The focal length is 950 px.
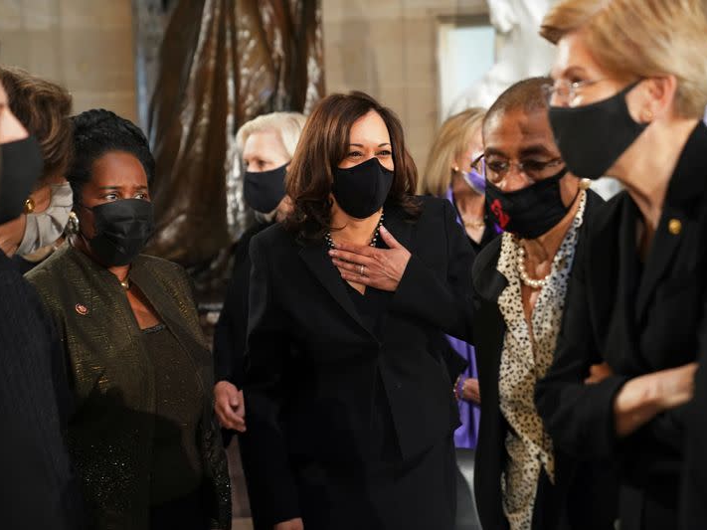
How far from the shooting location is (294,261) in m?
2.67

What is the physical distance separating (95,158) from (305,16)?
130 inches

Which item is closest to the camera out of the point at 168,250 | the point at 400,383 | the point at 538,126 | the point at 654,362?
the point at 654,362

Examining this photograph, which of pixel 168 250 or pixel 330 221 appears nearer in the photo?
pixel 330 221

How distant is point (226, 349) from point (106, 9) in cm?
385

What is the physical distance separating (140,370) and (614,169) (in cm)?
148

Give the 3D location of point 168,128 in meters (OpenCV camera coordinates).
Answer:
(-1.12, -0.83, 5.73)

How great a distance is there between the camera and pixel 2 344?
192cm

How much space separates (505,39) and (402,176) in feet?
9.79

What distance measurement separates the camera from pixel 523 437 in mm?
2083

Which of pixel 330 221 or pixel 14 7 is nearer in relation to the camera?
pixel 330 221

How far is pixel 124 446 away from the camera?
2516mm

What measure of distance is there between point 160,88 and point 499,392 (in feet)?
13.9

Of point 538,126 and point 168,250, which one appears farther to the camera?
point 168,250

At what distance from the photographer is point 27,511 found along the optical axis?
3.83 feet

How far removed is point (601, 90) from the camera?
1.66 m

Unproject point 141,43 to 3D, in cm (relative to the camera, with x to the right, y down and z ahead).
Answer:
(-142, -149, 634)

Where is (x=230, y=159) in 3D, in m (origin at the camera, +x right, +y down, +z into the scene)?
(-0.73, -0.63, 5.63)

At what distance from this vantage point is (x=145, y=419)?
8.44 ft

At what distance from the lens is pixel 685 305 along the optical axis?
1.55 meters

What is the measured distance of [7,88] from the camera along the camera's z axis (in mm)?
2320

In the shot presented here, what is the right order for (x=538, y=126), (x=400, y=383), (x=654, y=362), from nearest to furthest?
(x=654, y=362) → (x=538, y=126) → (x=400, y=383)

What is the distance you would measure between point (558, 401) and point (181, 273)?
160cm
